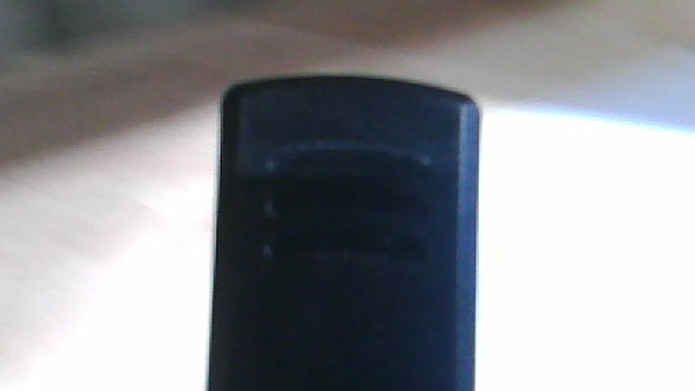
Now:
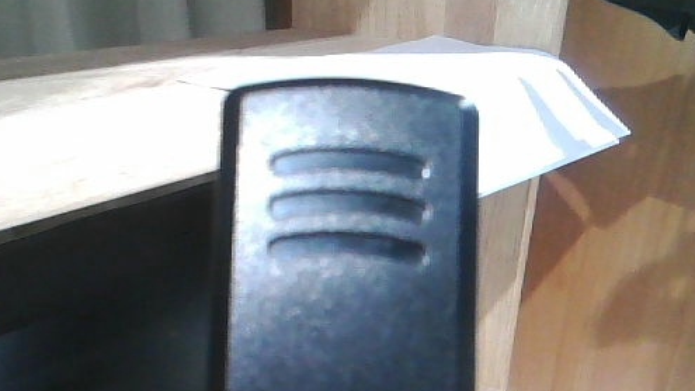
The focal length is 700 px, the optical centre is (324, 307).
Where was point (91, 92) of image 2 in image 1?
[168, 252]
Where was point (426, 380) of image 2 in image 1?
moved
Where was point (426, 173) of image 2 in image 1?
moved
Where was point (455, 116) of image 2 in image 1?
moved
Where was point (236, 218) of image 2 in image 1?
moved
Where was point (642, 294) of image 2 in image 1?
out of view
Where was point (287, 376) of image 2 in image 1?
moved
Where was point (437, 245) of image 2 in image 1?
moved
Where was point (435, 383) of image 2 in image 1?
moved
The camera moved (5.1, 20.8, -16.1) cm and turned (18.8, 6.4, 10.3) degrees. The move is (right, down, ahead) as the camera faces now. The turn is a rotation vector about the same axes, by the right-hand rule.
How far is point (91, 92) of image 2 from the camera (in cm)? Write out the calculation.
Match in image 1: (168, 252)
Lens distortion: small
Without the rotation = (168, 252) rotated by (-18.8, -6.4, -10.3) degrees = (90, 526)
Disparity in y = 526 - 92 = 434 px
Pixels from centre = 526 - 307 = 219 px
Depth = (focal length * move down - pixels from centre * move ahead) / disparity = (700 * 20.8 - 219 * (-16.1)) / 434 = (14560 - (-3525.9)) / 434 = 18085.9 / 434 = 41.7 cm
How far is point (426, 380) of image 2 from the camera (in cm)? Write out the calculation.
Match in image 1: it moved, so can't triangulate
Depth by eye ≈ 8.4 cm
